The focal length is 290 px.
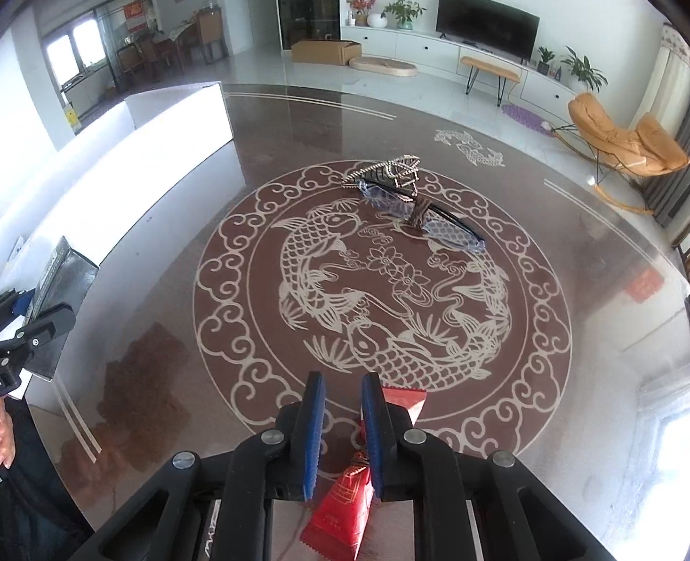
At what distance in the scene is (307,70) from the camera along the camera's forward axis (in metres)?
2.17

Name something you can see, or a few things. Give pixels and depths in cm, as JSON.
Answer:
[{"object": "beaded hair clip", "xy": [384, 169], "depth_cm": 29.3}, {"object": "red wrapped packet", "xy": [341, 515], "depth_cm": 11.2}]

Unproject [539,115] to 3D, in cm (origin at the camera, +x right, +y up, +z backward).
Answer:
(169.1, 149.6, -180.5)

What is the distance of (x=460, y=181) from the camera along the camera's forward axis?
0.33m

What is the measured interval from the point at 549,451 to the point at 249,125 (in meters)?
0.57

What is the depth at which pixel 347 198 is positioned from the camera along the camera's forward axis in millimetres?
303

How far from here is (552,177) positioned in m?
0.36

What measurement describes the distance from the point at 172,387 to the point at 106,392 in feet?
0.27

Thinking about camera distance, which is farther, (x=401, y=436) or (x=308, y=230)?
(x=308, y=230)

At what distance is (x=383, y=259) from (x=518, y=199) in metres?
0.22

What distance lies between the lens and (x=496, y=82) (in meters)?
1.81

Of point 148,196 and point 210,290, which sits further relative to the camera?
point 148,196

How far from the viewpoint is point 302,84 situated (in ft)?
6.32

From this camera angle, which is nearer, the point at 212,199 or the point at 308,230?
the point at 308,230

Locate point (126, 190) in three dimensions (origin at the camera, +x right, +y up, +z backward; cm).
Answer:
(-26.1, 11.7, -26.4)

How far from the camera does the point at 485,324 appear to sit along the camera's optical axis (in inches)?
8.71

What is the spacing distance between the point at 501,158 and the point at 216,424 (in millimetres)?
483

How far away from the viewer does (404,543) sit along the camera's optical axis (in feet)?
0.43
